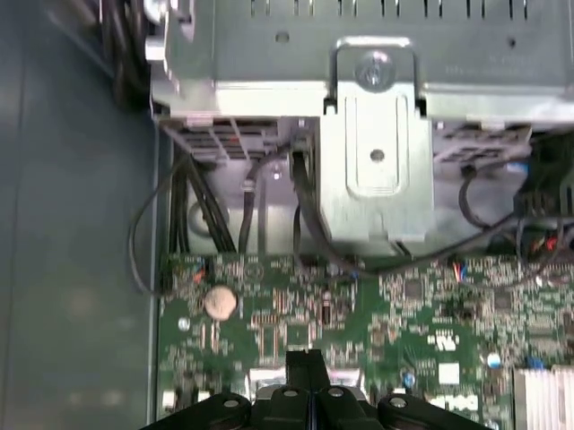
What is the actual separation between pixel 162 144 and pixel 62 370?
143 mm

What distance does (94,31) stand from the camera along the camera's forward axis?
0.15 metres

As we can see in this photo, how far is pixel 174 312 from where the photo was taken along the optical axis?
0.23 meters

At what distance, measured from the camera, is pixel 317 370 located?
0.429 ft

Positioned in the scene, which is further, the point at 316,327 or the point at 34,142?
the point at 316,327

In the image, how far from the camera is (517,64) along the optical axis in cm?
15.3

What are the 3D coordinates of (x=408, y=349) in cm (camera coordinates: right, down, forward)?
(7.8, 8.3, 22.5)

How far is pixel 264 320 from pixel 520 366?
16.6 cm

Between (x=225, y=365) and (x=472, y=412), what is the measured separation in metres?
0.16

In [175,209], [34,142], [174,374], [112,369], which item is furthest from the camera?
[175,209]

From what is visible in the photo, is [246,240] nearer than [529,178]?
No

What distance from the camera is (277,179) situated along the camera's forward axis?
0.806ft

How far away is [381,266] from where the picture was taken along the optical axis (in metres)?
0.23

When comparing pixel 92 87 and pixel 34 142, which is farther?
pixel 92 87

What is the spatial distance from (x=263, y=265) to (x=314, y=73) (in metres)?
0.12

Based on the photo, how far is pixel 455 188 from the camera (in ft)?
0.81

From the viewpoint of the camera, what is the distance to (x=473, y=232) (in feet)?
0.80

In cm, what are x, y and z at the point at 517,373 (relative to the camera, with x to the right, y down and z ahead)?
(14.6, 9.7, 22.2)

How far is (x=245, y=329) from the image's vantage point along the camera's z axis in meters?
0.23

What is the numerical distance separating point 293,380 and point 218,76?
125 mm

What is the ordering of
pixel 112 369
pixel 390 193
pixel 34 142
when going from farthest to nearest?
pixel 112 369 > pixel 390 193 > pixel 34 142

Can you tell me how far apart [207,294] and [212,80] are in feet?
0.42

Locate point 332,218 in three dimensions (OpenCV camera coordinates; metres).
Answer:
(0.020, 0.000, 0.148)
